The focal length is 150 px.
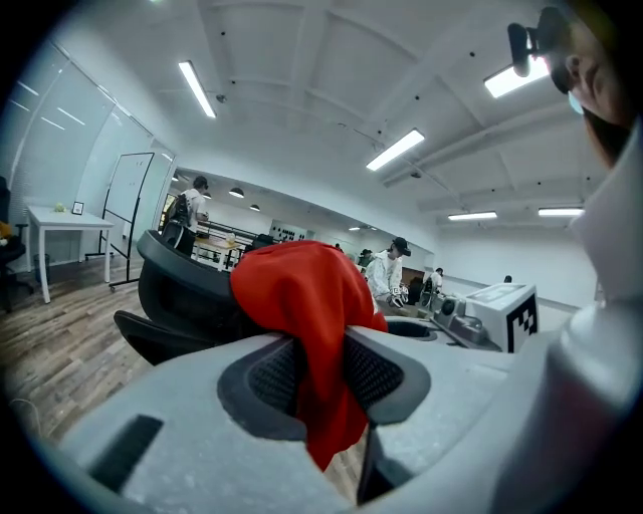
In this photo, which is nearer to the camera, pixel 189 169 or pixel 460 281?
pixel 189 169

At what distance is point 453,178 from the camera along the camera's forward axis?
2638 mm

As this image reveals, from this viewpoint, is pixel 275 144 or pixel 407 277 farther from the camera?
pixel 407 277

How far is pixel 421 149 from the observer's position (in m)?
2.439

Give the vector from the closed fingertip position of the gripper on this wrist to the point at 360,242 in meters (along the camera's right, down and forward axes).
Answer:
(1.526, -0.537, 5.739)

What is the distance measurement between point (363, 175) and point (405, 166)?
3.860ft

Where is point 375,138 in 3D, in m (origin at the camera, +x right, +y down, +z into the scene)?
(1.144, -2.479, 2.646)

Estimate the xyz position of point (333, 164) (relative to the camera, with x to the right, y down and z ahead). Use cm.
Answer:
(31.3, -240.2, 365.7)

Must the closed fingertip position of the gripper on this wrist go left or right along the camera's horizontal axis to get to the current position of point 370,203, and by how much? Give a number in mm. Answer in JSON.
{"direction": "right", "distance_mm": 1374}

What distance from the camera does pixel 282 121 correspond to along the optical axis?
287.3 centimetres

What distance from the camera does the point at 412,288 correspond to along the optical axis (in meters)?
5.033

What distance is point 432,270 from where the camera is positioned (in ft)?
16.219

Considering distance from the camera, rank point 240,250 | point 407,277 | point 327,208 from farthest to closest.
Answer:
point 407,277 > point 327,208 > point 240,250

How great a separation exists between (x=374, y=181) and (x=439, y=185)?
75.38 inches

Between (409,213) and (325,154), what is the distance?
315.9cm

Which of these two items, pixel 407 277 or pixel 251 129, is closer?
pixel 251 129

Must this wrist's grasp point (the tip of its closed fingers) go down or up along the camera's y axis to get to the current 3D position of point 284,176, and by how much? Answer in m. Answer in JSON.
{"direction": "up", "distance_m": 1.972}

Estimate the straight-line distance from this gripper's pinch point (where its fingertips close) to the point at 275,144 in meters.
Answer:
4.374

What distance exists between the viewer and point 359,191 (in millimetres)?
3924

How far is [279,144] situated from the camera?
3254 mm

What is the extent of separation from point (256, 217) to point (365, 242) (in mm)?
4861

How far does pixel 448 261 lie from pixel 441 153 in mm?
3846

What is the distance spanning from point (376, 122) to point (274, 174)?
2.488m

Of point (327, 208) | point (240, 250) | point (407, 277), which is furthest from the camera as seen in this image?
point (407, 277)

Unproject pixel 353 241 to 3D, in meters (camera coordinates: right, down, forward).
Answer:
(1.253, -0.521, 5.858)

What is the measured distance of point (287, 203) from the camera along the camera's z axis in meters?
5.638

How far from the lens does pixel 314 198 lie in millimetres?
3655
